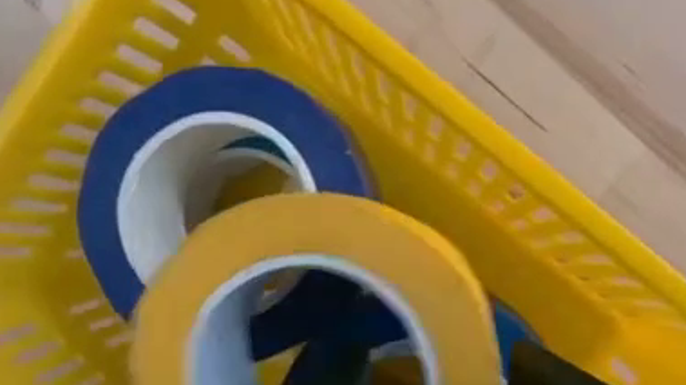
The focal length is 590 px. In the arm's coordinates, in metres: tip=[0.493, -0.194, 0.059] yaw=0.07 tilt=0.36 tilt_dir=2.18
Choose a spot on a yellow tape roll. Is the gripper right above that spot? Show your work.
Yellow tape roll: at (337, 234)
Spot straight below the gripper: (445, 363)
Offset right in the picture ≈ -0.015 m
Offset up in the picture ≈ 0.023 m
Picture right, in the arm's axes = (cos(yaw), sin(yaw)) = (cos(0.07), sin(0.07)) = (0.998, 0.070)
Picture up, in the arm's axes = (-sin(yaw), cos(yaw)) = (-0.070, 0.998)
Move = offset right × picture right + offset up × picture up = -0.015 × (0.998, 0.070) + 0.023 × (-0.070, 0.998) = (-0.017, 0.022) m
Goal = tip + move = (0.493, -0.194) + (-0.017, 0.022) = (0.476, -0.172) m
Distance to move = √((-0.017)² + 0.022²) = 0.028 m
Lined up (within 0.02 m)? 0.028 ≥ 0.02, so no
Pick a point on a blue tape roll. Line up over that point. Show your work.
Blue tape roll: at (209, 98)
Spot straight below the gripper: (445, 363)
Offset right in the picture ≈ -0.048 m
Offset up in the picture ≈ 0.050 m
Picture right, in the arm's axes = (cos(yaw), sin(yaw)) = (cos(0.07), sin(0.07)) = (0.998, 0.070)
Picture up, in the arm's axes = (-sin(yaw), cos(yaw)) = (-0.070, 0.998)
Move = offset right × picture right + offset up × picture up = -0.048 × (0.998, 0.070) + 0.050 × (-0.070, 0.998) = (-0.051, 0.047) m
Goal = tip + move = (0.493, -0.194) + (-0.051, 0.047) = (0.442, -0.147) m
Distance to move = √((-0.051)² + 0.047²) = 0.069 m
Lined up to begin with (within 0.02 m)? 0.069 ≥ 0.02, so no
